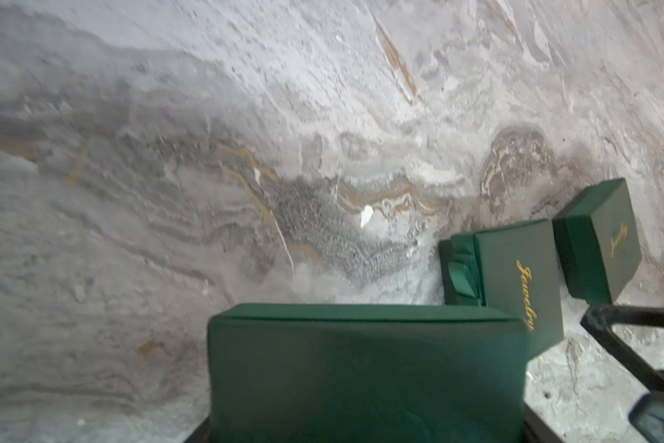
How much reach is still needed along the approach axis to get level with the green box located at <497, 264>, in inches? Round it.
3 inches
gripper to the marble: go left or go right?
Left
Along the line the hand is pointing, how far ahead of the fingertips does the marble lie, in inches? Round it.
3 inches
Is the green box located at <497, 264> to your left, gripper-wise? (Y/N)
N
